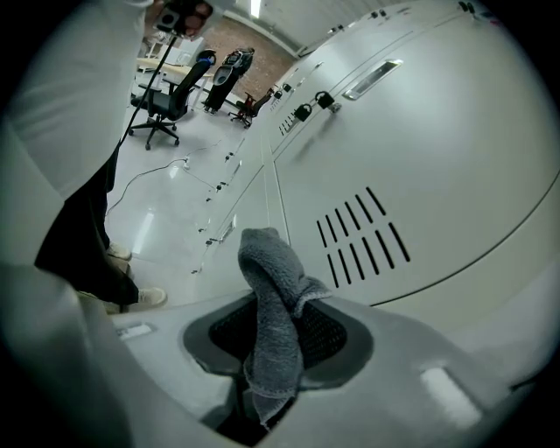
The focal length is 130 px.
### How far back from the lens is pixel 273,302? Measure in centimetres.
~8.4 cm

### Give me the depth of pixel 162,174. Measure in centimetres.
~98.3 cm

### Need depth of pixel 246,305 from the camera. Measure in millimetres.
~79 mm

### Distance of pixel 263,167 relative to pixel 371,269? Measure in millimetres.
~285 mm

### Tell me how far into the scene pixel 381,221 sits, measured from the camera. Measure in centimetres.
~8.0 cm

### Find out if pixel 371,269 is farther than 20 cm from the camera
nope

